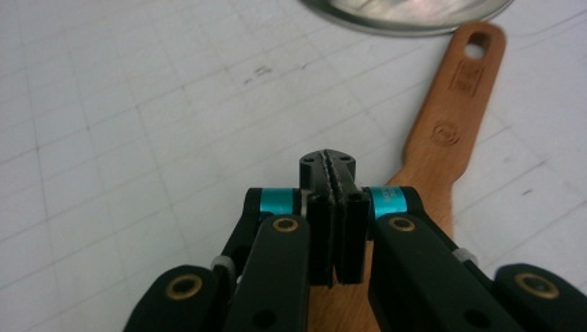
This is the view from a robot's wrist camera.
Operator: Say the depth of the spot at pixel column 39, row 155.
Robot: 13.9 centimeters
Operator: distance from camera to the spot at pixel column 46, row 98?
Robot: 15.5 centimeters
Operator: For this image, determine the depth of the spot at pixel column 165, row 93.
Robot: 15.1 centimeters
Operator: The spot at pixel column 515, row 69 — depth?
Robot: 14.5 centimeters
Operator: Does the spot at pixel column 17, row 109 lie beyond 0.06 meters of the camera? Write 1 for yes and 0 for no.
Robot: 1
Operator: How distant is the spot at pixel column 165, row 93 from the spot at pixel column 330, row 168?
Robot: 10.5 centimeters
